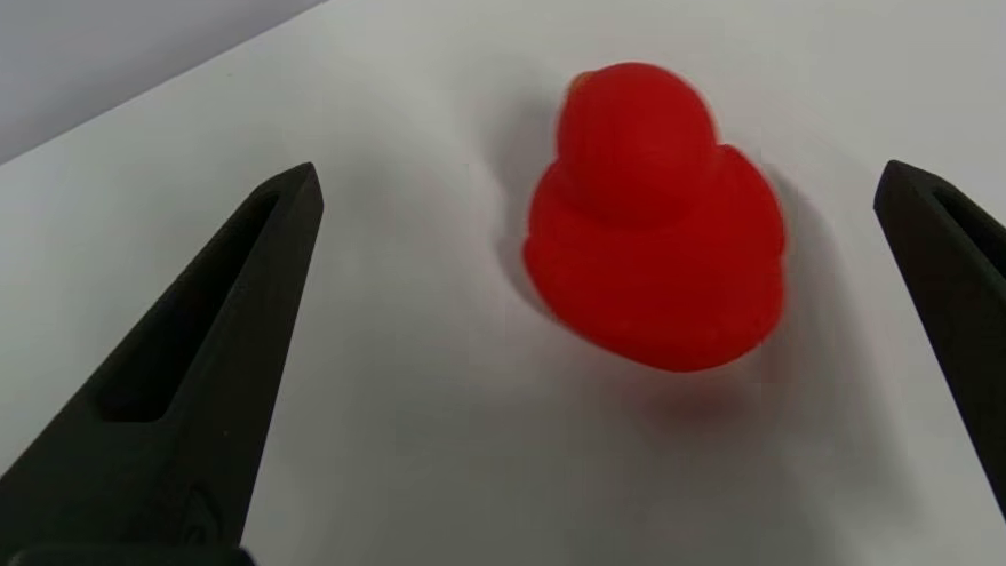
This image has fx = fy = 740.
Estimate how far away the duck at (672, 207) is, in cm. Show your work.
True size ≈ 4.8 cm
Edges: (623, 357), (707, 105)
Apparent size = √((707 − 623)² + (357 − 105)²) = 266 px
Distance = focal length × true size / apparent size = 740 × 4.8 / 266 = 13.4 cm
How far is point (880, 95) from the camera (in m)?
0.171
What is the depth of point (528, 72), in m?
0.179
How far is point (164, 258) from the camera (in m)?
0.159
